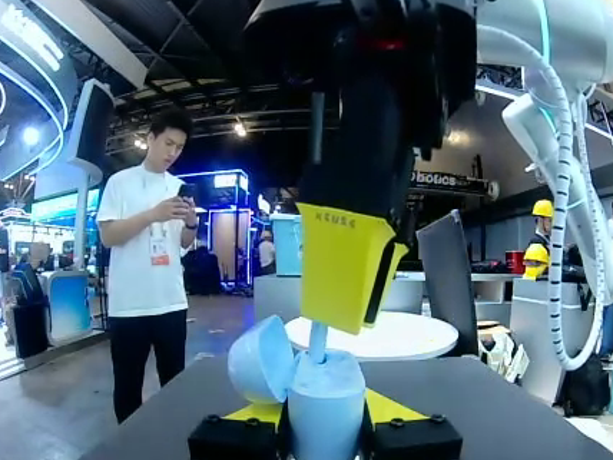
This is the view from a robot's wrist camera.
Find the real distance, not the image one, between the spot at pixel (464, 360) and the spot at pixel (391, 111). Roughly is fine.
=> 694 mm
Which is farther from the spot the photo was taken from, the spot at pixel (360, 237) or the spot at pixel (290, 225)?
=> the spot at pixel (290, 225)
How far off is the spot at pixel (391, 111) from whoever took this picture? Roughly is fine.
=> 84 mm
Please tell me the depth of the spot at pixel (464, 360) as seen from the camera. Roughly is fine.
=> 587 mm
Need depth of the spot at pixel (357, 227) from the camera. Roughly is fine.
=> 79 mm
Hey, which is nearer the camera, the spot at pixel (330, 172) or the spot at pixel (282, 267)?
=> the spot at pixel (330, 172)
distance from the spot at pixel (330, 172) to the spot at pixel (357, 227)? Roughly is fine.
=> 18 mm
